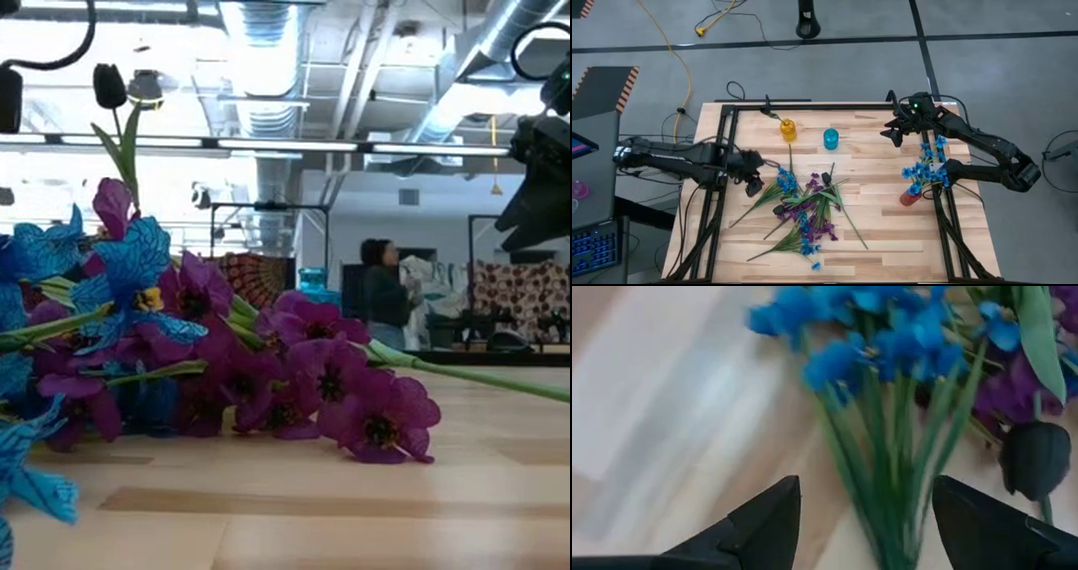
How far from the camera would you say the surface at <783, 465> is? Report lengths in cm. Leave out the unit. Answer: 20.3
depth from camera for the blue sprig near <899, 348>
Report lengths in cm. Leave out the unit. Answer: 17.3
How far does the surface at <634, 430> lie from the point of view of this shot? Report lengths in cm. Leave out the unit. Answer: 18.8
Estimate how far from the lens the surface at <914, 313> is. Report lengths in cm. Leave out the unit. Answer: 17.8
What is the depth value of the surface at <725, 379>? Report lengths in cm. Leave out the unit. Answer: 19.9
